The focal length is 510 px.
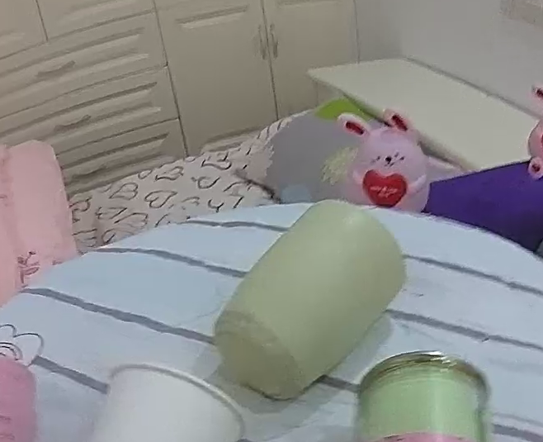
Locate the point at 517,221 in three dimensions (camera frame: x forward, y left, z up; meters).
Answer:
(0.700, -0.366, 0.017)

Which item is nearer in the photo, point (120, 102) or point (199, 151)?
point (120, 102)

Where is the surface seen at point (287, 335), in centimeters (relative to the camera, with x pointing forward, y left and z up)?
(24.9, -0.8, -5.7)

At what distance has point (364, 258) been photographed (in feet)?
0.922

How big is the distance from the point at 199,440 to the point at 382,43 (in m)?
1.930

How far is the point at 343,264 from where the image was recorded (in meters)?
0.276

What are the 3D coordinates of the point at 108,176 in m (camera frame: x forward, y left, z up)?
(1.916, 0.623, 0.190)

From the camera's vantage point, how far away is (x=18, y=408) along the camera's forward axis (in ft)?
0.774

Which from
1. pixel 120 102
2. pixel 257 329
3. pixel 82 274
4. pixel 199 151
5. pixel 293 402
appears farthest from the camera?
pixel 199 151

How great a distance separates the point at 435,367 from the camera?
210 mm

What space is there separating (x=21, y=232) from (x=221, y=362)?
806mm

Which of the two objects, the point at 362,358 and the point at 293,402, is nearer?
the point at 293,402

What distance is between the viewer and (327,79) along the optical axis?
1.584 meters

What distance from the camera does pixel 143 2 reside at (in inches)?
66.09

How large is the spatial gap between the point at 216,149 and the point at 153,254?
166.4 cm

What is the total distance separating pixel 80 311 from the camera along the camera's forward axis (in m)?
0.353

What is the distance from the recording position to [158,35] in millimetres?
1756

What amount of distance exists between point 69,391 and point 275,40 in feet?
6.050

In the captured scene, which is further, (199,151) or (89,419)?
(199,151)

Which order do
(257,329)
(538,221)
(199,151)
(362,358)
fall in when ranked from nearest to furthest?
(257,329), (362,358), (538,221), (199,151)

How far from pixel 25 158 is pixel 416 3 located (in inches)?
52.27

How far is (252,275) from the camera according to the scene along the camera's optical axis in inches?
11.01

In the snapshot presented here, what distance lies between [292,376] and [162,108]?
1766 mm
